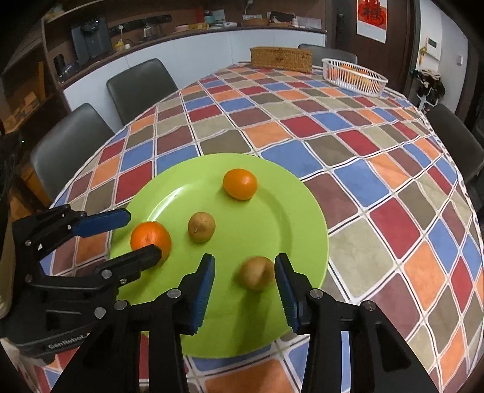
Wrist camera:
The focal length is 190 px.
Horizontally in the image, the green plate at (283,219) is, relative to the tan fruit at (202,223), to the right.
The basket at (293,59) is the target; the vertical direction the tan fruit at (202,223) needs to travel in the image is up.
If the robot picked up the tan fruit at (202,223), it would carry it to the basket at (293,59) by moving it to the right in the frame.
The vertical direction in the picture that takes the basket at (293,59) to the green plate at (283,219) is down.
Along the camera's depth axis, the green plate at (283,219) relative to the basket at (293,59) is closer.
